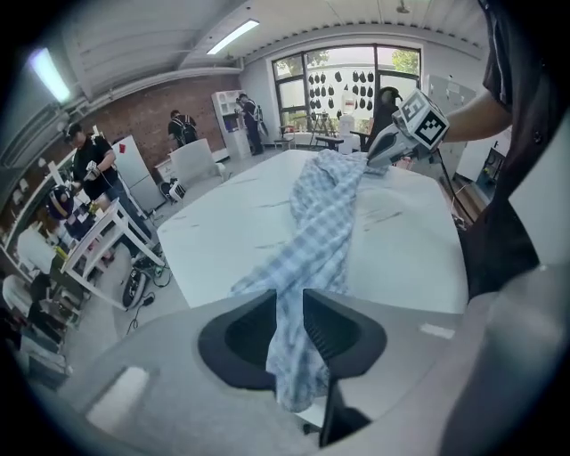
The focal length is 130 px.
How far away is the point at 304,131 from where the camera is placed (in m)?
3.418

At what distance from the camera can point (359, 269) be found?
7.04 inches

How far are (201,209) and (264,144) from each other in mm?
4467

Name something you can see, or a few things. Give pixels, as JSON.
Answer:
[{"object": "cloth", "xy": [325, 214]}]

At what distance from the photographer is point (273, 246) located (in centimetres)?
23.1

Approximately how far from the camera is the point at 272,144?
3.884 metres

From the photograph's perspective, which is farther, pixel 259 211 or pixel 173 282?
pixel 173 282

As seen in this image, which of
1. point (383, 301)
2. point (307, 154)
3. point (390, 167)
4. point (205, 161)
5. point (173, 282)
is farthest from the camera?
point (205, 161)

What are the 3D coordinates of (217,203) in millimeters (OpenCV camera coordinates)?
(-201, -56, 359)

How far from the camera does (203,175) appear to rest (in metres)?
1.368

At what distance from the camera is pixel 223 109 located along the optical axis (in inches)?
107.98

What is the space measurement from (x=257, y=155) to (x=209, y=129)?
1533 mm

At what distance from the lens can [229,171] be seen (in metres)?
2.847

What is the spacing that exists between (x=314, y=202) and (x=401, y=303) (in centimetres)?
21.7

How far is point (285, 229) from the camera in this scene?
25.8 cm

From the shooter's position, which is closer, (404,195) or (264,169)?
(404,195)

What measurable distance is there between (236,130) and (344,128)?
271.9 cm

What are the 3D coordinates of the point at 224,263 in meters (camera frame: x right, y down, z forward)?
(-0.109, 0.069, 0.215)
